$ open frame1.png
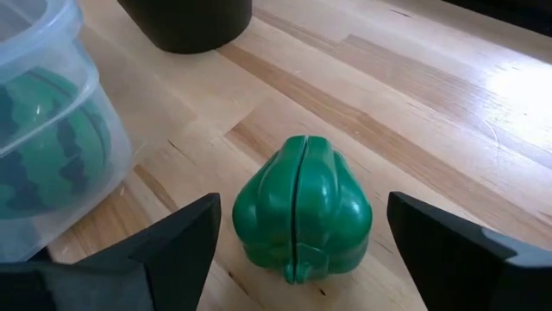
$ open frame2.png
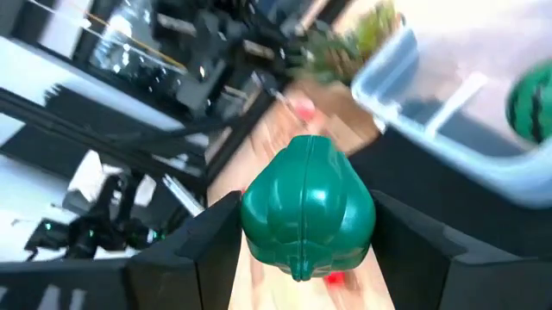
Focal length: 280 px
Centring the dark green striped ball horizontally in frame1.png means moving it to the right.
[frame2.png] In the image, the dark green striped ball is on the right.
